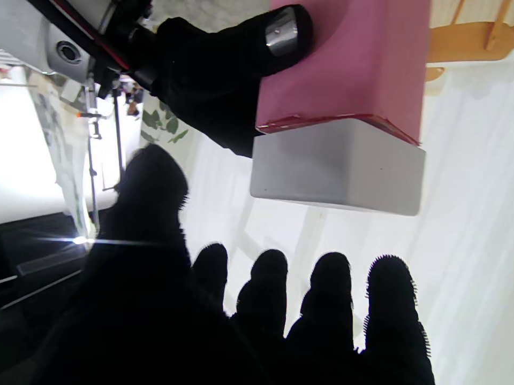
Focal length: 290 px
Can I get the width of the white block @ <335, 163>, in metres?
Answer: approx. 0.031 m
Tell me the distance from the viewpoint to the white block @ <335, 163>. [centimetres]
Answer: approx. 10.5 cm
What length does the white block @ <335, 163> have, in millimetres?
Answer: approx. 73 mm
